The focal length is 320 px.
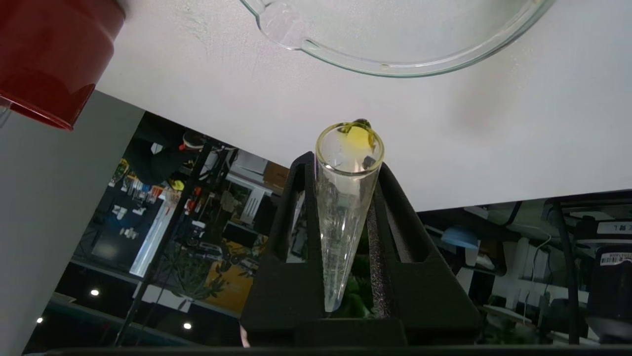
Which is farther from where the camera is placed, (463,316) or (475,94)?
(475,94)

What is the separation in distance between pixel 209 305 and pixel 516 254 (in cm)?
279.1

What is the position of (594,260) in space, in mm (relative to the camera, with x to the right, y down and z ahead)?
(237, 71, 265)

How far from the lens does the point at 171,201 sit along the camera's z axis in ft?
7.57

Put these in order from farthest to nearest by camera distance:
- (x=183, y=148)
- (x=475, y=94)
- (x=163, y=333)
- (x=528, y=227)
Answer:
(x=163, y=333), (x=528, y=227), (x=183, y=148), (x=475, y=94)

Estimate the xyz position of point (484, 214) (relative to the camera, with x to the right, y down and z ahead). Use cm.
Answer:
(109.9, 24.8, 202.7)

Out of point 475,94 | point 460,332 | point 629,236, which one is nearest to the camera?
point 460,332

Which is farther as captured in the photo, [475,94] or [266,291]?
[475,94]

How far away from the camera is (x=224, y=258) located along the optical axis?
110.13 inches

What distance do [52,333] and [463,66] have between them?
4073mm

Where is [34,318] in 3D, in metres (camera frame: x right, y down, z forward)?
(-0.639, 0.326, 0.724)

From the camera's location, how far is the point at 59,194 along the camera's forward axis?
648 mm

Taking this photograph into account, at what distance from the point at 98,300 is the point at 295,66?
375.6cm

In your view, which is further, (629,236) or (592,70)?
(629,236)

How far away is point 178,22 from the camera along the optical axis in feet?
0.70

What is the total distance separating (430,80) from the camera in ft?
0.57

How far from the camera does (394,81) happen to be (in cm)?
18.8

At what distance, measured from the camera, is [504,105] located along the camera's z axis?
6.76 inches

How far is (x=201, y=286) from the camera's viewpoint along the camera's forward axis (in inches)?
116.49

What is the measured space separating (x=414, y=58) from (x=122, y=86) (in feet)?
1.38

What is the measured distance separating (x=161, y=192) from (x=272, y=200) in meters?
0.98

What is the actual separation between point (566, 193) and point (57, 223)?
0.87 meters

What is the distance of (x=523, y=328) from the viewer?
8.690ft
